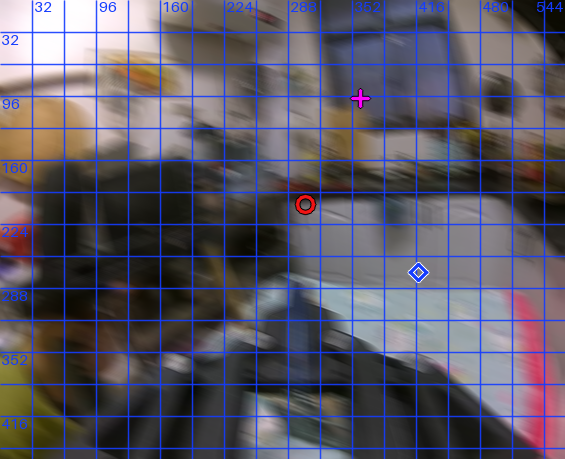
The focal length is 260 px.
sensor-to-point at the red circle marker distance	1.6 meters
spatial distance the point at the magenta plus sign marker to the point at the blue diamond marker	1.4 meters
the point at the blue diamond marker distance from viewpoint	1.3 meters
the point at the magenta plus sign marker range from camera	1.8 meters
